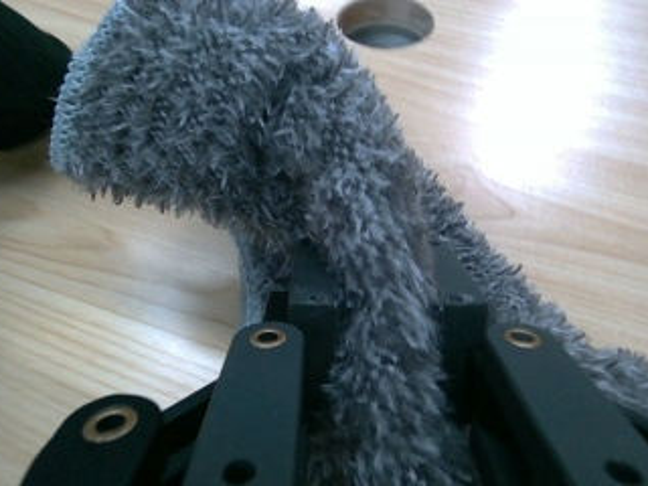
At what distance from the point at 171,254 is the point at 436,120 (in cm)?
11.8

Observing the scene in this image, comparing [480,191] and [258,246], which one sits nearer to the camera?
[258,246]

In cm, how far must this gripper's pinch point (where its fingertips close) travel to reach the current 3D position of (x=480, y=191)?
7.2

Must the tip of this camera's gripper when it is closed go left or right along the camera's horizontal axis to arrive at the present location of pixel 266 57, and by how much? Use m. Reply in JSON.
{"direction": "left", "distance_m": 0.022}

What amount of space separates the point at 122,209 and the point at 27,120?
0.050 m

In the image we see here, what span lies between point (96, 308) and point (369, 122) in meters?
0.110

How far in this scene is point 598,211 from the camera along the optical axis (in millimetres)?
154

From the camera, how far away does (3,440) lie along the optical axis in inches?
4.78

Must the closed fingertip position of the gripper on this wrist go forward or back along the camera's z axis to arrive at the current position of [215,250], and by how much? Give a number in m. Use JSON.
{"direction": "forward", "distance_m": 0.040}

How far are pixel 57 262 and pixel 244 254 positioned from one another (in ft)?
0.273

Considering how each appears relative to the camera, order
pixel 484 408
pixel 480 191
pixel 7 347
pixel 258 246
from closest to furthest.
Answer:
pixel 484 408 < pixel 258 246 < pixel 7 347 < pixel 480 191

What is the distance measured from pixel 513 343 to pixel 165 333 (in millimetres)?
104

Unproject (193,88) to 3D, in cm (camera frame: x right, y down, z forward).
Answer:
(-2.6, -3.0, 8.7)

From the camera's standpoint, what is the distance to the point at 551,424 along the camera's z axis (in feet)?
0.173

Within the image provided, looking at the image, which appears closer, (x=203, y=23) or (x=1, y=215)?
(x=203, y=23)

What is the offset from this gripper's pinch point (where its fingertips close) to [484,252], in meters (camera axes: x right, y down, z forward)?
(0.032, -0.004, 0.006)

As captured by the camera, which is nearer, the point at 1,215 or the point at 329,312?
the point at 329,312

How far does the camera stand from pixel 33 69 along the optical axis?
159 millimetres

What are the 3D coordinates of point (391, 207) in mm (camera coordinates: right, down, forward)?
(12, -6, 81)

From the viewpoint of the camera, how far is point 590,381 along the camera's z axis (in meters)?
0.060

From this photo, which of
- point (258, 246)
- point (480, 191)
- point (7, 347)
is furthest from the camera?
point (480, 191)

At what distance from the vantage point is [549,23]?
0.713ft

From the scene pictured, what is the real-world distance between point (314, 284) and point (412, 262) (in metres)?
0.018

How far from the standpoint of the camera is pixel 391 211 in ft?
0.264

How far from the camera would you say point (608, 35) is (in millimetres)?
209

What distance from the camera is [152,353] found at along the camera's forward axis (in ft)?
0.437

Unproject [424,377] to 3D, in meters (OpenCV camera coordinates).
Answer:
(0.017, 0.022, 0.072)
